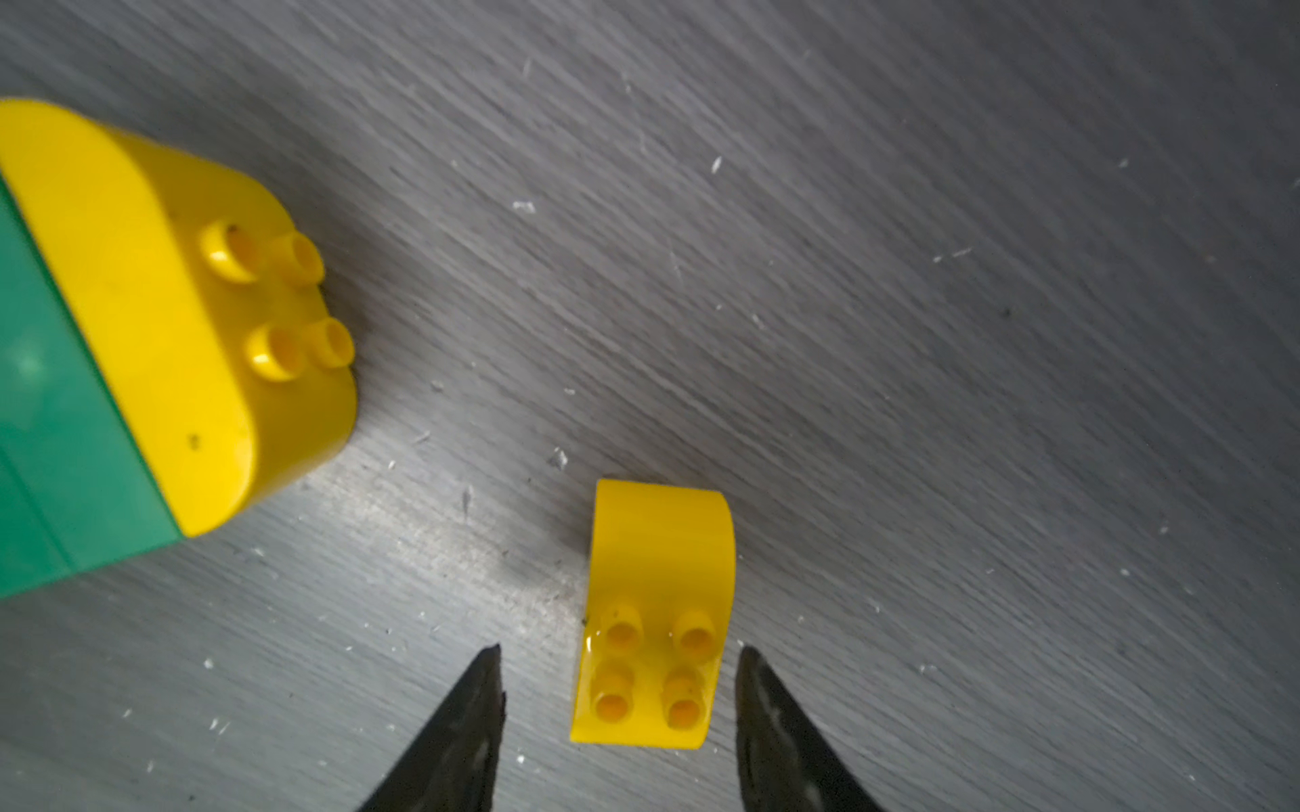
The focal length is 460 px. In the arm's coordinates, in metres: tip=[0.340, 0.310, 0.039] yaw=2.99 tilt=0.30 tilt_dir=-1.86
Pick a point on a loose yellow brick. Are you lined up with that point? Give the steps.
Loose yellow brick: at (653, 555)
Going straight down, the gripper lands at: (630, 668)
Error right in the picture ≈ 0.005 m
Error up in the picture ≈ 0.022 m
Picture right, in the arm's axes = (cos(yaw), sin(yaw)) = (cos(2.99), sin(2.99)) = (-0.989, 0.151)
Picture up, in the arm's axes = (-sin(yaw), cos(yaw)) = (-0.151, -0.989)
Move = error right × picture right + error up × picture up = 0.005 × (-0.989, 0.151) + 0.022 × (-0.151, -0.989) = (-0.008, -0.021) m
Target = tip + move = (0.340, 0.310) + (-0.008, -0.021) = (0.332, 0.289) m
Distance to move = √((-0.008)² + (-0.021)²) = 0.022 m
Lined up (within 0.02 m)? 0.022 ≥ 0.02, so no
